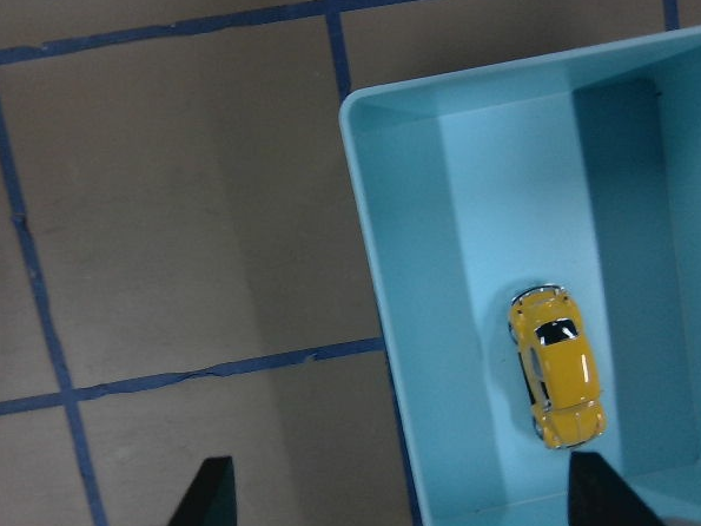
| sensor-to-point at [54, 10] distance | 14.5 inches |
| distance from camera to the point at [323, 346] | 15.9 inches |
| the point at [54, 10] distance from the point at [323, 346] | 11.5 inches |
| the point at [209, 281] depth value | 15.6 inches |
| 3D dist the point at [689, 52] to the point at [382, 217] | 8.5 inches |
